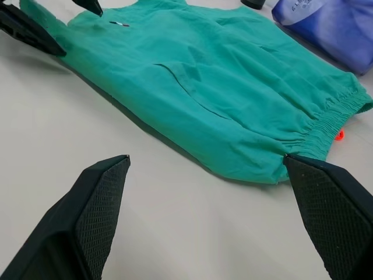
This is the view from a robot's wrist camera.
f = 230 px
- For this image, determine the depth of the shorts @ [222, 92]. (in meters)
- about 0.257 m
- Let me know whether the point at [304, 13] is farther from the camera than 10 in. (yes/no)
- yes
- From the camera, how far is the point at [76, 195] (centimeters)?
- about 6.5 cm
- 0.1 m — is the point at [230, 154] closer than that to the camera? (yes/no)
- no
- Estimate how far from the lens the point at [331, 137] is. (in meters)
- about 0.259 m
